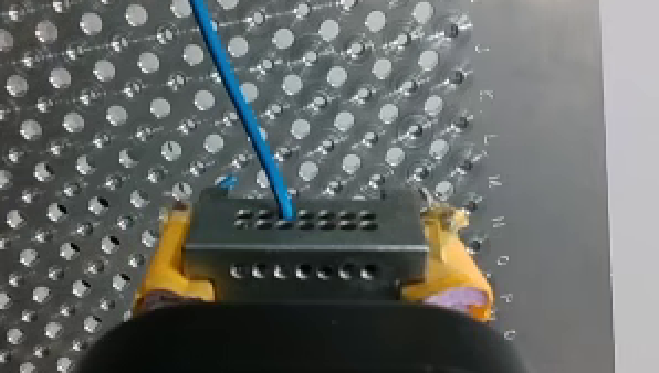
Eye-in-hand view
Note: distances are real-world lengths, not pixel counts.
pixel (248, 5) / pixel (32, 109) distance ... 10.9 cm
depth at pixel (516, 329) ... 35.8 cm
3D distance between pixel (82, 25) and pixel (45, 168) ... 7.0 cm
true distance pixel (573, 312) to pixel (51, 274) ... 26.9 cm
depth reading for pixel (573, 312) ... 35.5 cm
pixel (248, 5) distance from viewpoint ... 30.7 cm
